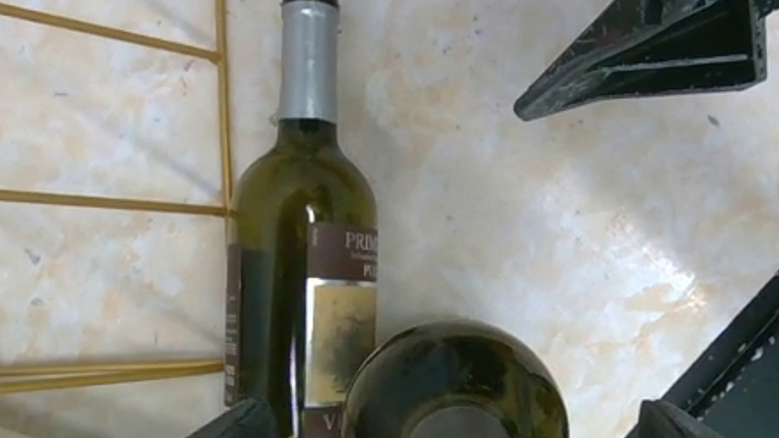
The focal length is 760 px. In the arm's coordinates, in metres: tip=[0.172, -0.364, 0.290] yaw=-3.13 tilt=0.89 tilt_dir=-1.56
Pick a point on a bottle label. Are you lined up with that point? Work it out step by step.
Bottle label: pixel (340, 247)
Going straight down, the gripper lands at: (451, 391)
Error right in the picture: about -0.051 m
Error up in the picture: about 0.056 m
Picture right, in the arm's axes = (cos(yaw), sin(yaw)) = (cos(-3.13), sin(-3.13)) = (-1.000, -0.012)
Picture up, in the arm's axes = (-sin(yaw), cos(yaw)) = (0.012, -1.000)
Move = error right * picture right + error up * picture up = -0.051 * (-1.000, -0.012) + 0.056 * (0.012, -1.000) = (0.052, -0.055) m
Target = tip + move = (0.172, -0.364) + (0.052, -0.055) = (0.224, -0.419) m
Length of the move = sqrt(0.052^2 + (-0.055)^2) = 0.076 m
Lined up (within 0.02 m)? 0.076 >= 0.02, so no
